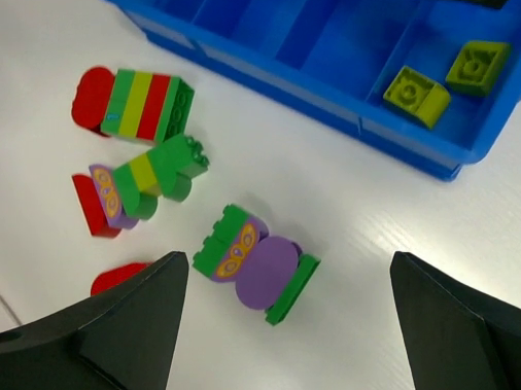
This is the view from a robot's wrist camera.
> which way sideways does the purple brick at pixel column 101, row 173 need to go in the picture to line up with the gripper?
Right.
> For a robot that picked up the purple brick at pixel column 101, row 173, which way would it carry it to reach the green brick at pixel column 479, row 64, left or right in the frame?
Right.
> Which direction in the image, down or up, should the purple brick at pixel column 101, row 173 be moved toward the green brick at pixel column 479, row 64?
Up.
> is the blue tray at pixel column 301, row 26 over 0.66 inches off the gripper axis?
Yes.
